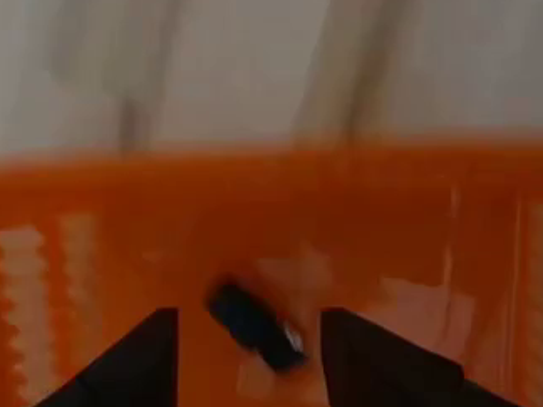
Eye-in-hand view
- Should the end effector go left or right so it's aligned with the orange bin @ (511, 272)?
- Right
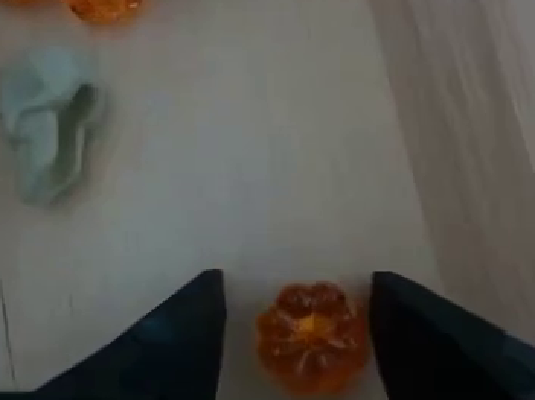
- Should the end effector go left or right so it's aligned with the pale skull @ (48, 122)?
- Left
